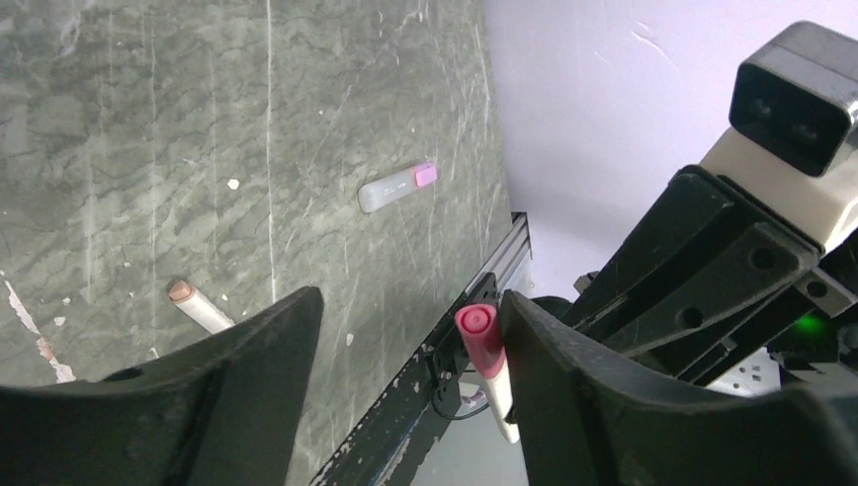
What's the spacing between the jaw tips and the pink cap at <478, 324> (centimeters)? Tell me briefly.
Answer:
Approximately 2.5 cm.
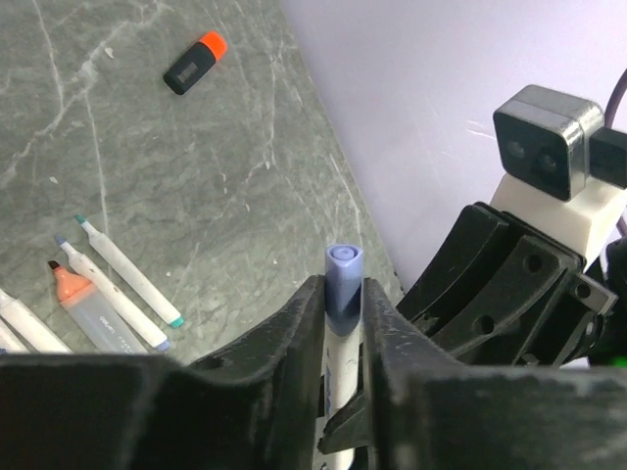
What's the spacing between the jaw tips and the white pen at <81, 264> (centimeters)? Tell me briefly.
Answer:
Approximately 23.8 cm.
